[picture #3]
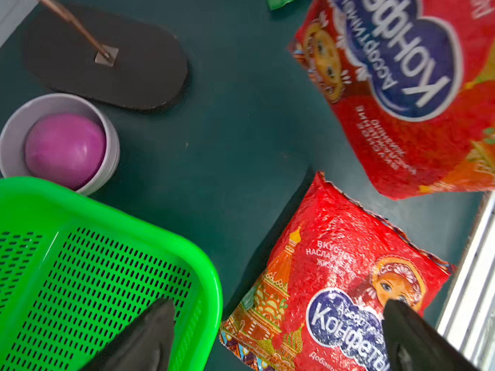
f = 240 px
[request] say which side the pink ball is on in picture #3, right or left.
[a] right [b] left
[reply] b
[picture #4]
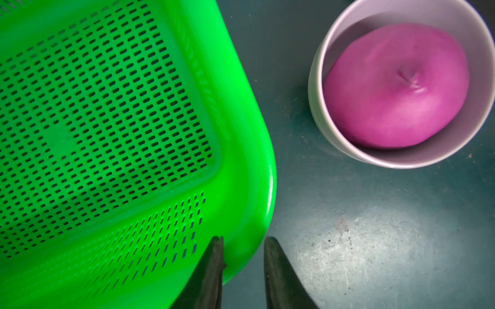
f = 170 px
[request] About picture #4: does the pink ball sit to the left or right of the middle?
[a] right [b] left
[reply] a
